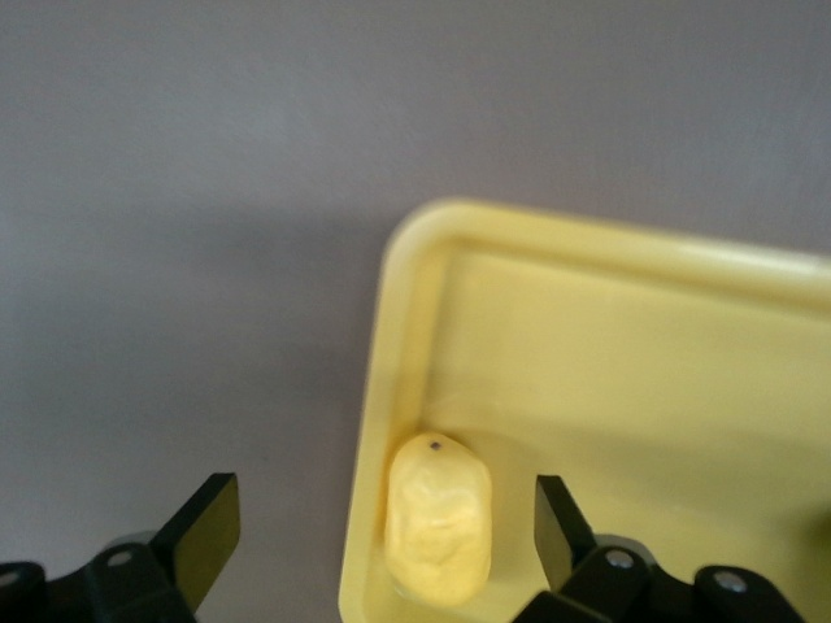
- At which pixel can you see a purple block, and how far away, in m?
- I can't answer that: there isn't a purple block in the photo.
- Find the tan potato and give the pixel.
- [442, 519]
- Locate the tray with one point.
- [623, 325]
